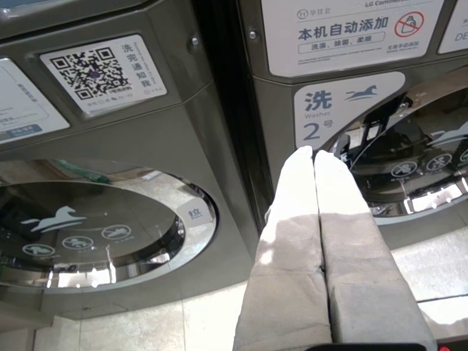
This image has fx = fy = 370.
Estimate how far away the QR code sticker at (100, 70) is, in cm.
37.6
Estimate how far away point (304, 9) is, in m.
0.370
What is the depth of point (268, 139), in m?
0.588
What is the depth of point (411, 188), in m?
0.829
